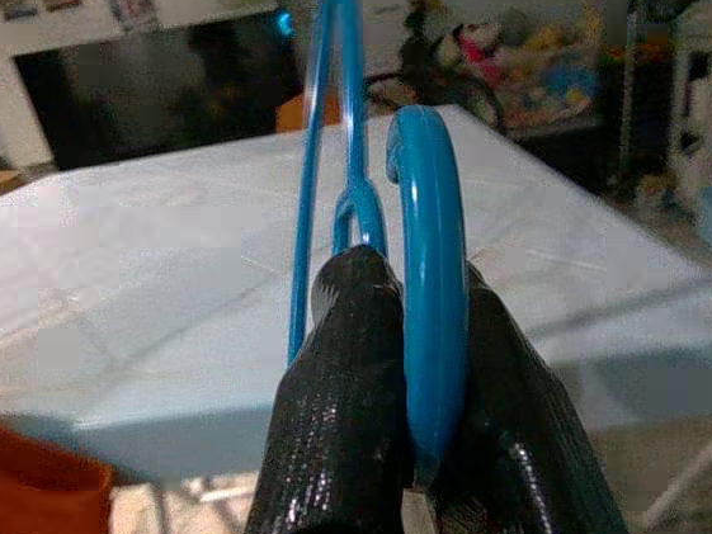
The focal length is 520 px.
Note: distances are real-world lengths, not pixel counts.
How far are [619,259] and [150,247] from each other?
0.361m

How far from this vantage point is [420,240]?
0.198 feet

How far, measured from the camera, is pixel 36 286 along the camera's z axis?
0.402 m

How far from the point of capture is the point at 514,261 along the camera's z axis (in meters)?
0.304

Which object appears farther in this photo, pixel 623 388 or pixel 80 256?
pixel 80 256

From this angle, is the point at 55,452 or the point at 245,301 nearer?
the point at 55,452

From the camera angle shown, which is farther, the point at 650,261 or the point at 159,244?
the point at 159,244

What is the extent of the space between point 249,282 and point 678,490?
2.833 feet

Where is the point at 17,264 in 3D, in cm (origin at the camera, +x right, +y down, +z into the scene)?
(-30.4, -0.2, 46.5)

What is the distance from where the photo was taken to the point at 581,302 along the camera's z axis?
0.249 m

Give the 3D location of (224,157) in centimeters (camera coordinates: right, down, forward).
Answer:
(-21.0, -17.4, 82.2)

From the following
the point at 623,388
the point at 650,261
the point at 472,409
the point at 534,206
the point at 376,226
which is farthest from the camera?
the point at 534,206

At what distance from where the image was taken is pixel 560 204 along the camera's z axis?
15.02 inches

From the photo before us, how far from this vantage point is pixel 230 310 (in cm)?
30.6

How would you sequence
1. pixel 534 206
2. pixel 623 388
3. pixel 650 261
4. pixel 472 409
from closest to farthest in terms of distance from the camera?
pixel 472 409 → pixel 623 388 → pixel 650 261 → pixel 534 206

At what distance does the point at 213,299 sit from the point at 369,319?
27.4 centimetres

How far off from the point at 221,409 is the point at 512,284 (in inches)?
6.33

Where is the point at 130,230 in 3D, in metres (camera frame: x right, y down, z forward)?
(-0.222, -0.036, 0.508)

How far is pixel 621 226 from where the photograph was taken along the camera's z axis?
1.073 ft

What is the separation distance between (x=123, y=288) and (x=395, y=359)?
348 mm

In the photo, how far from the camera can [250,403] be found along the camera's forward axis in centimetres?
21.8

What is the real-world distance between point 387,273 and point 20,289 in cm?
41.2

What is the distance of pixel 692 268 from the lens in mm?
261
